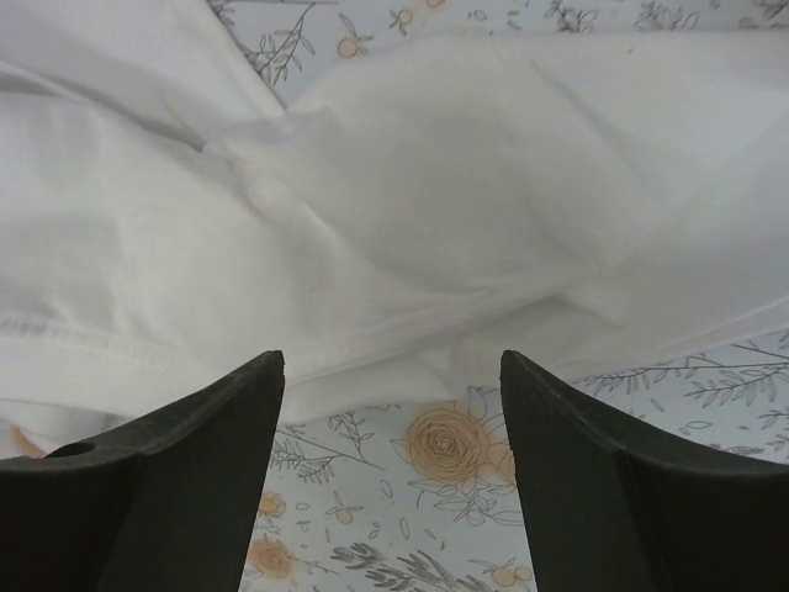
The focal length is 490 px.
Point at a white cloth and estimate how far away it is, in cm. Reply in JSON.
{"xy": [409, 225], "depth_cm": 19.2}
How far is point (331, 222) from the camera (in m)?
0.195
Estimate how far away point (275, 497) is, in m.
0.278
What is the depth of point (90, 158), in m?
0.191
